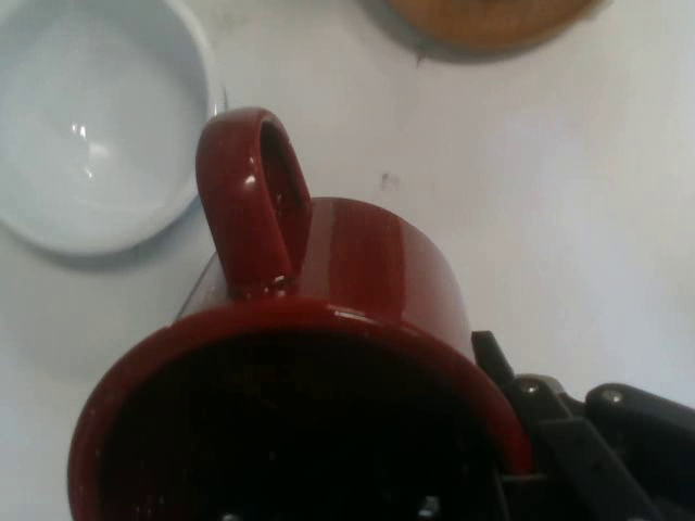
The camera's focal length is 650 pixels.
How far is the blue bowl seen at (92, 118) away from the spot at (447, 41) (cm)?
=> 20.9 cm
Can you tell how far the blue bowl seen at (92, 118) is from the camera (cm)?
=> 38.9 cm
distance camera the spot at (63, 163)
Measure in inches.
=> 15.1 in
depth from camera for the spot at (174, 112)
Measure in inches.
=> 15.1 in
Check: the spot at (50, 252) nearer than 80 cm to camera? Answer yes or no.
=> Yes
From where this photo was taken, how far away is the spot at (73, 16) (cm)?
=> 36.5 cm
